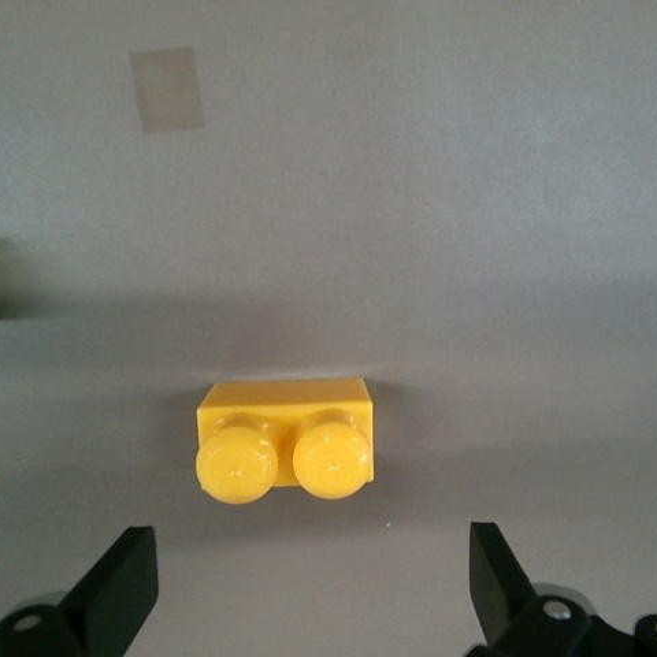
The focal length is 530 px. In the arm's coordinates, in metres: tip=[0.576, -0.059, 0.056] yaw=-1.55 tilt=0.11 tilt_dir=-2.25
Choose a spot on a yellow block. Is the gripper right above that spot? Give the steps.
Yellow block: pixel (270, 434)
Going straight down, the gripper lands at: (312, 455)
Offset right in the image ~ -0.014 m
Offset up in the image ~ 0.024 m
Image right, in the arm's axes = (cos(yaw), sin(yaw)) = (cos(-1.55), sin(-1.55)) = (0.021, -1.000)
Image up, in the arm's axes = (-sin(yaw), cos(yaw)) = (1.000, 0.021)
Move = offset right * image right + offset up * image up = -0.014 * (0.021, -1.000) + 0.024 * (1.000, 0.021) = (0.024, 0.015) m
New position = tip + move = (0.576, -0.059) + (0.024, 0.015) = (0.600, -0.044) m
Length of the move = sqrt(0.024**2 + 0.015**2) = 0.028 m
Lined up (within 0.02 m)? 0.028 >= 0.02, so no
